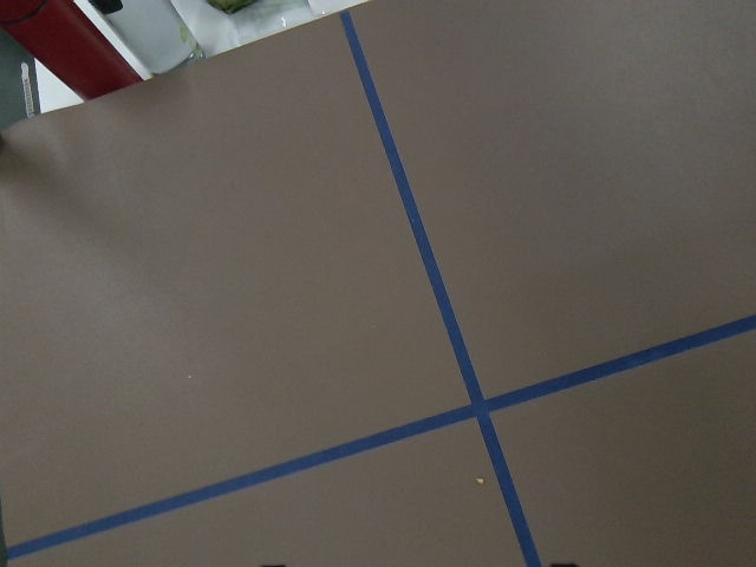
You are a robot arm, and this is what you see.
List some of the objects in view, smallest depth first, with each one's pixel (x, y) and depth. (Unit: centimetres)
1. red container: [57, 33], 49.8 cm
2. clear plastic bottle: [152, 30], 60.4 cm

